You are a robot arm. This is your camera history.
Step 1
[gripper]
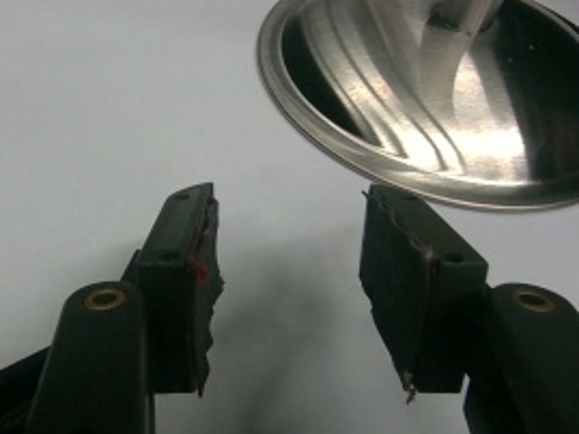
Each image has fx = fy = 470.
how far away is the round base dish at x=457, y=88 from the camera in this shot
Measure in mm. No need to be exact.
about 173 mm
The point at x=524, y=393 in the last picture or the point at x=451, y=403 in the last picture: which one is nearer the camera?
the point at x=524, y=393 in the last picture
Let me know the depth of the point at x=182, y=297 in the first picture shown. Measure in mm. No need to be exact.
about 67 mm
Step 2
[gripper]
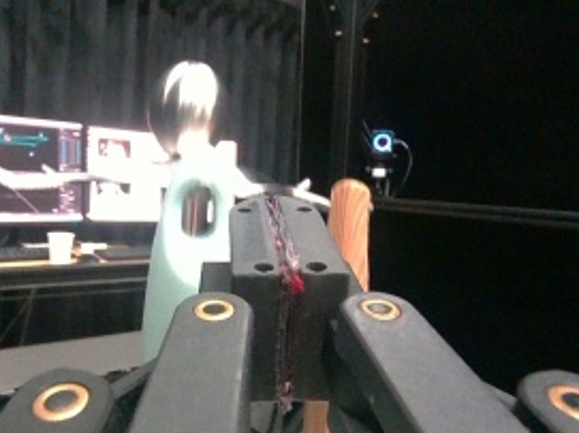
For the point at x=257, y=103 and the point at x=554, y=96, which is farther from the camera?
the point at x=257, y=103
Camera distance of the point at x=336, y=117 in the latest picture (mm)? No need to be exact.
about 1628 mm
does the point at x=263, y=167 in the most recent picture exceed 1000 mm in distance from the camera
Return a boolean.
true
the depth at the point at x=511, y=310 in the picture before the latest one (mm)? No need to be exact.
about 64 mm
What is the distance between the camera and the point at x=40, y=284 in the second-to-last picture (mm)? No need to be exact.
about 114 mm
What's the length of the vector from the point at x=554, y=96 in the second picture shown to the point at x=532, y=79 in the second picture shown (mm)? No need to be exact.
about 71 mm
